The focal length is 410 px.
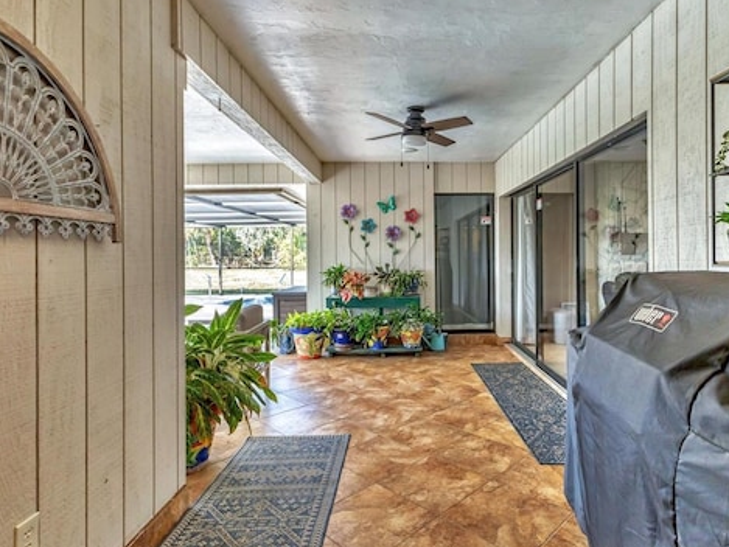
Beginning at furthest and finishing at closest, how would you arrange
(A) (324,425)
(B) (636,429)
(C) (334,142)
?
(C) (334,142) > (A) (324,425) > (B) (636,429)

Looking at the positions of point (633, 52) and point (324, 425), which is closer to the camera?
point (633, 52)

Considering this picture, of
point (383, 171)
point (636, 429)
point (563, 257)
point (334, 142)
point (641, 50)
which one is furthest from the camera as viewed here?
point (383, 171)

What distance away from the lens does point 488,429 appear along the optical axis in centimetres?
285

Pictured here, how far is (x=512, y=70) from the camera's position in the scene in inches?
109

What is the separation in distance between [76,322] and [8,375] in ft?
0.89

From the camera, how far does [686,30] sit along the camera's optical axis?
5.70 feet

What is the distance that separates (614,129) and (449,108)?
148 centimetres

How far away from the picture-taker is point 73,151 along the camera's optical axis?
4.75 feet

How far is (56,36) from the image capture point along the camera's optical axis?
4.62 ft

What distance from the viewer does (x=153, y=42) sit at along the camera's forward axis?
1.89 m

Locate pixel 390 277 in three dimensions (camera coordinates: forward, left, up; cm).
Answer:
(567, -41, -5)

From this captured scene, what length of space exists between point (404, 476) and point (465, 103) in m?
2.90

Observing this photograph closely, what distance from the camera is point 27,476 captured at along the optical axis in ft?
4.28

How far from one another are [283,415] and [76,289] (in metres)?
2.18

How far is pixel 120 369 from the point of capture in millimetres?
1713

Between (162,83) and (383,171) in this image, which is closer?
(162,83)

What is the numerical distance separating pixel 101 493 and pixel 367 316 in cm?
384

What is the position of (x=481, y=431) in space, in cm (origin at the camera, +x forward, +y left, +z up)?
(284, -85, -112)

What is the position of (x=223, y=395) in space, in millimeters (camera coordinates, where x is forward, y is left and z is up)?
(2389, 763, -677)

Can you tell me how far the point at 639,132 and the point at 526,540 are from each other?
2.31 meters

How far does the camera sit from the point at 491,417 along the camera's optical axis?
3076 mm

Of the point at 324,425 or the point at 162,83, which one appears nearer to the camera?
the point at 162,83
